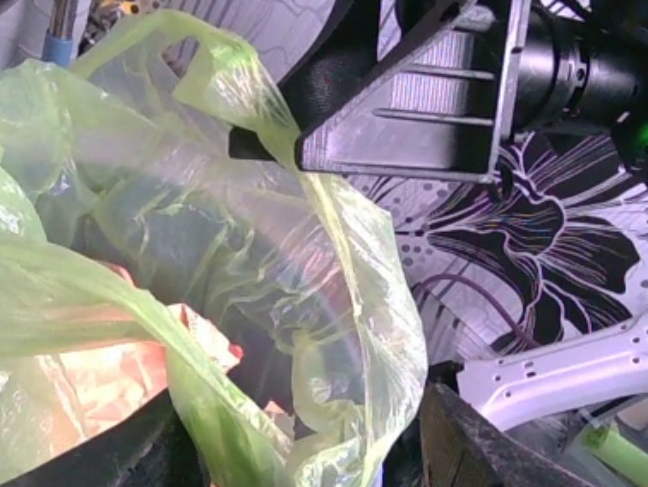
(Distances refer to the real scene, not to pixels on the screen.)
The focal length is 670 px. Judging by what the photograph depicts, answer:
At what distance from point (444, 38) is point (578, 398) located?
1.487 ft

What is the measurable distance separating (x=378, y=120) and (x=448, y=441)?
0.15m

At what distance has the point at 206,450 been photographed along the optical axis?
4.77 inches

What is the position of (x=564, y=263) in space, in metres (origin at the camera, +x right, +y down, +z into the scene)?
(0.314, 0.026, 0.872)

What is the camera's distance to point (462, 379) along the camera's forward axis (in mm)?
636

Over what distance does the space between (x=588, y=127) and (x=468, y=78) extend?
115 mm

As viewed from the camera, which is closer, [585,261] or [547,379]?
[547,379]

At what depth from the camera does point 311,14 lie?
85.6cm

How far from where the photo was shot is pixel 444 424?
11.4cm

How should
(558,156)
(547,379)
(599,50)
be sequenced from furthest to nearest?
(558,156), (547,379), (599,50)

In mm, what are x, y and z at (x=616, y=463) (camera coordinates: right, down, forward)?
(425, 319, 936)

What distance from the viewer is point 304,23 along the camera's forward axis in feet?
2.84

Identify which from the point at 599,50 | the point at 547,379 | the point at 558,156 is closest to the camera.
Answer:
the point at 599,50

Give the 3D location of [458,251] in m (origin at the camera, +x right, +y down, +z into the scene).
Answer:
(0.185, 0.012, 0.925)

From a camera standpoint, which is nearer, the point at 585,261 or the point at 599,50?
the point at 599,50

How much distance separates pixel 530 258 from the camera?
0.89 metres

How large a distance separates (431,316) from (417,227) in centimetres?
12.8

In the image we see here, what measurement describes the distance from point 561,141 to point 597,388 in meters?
0.33

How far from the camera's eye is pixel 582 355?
0.60 meters

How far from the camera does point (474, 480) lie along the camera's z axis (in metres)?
0.09

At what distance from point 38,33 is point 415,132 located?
50.3 centimetres

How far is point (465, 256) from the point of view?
3.032 ft
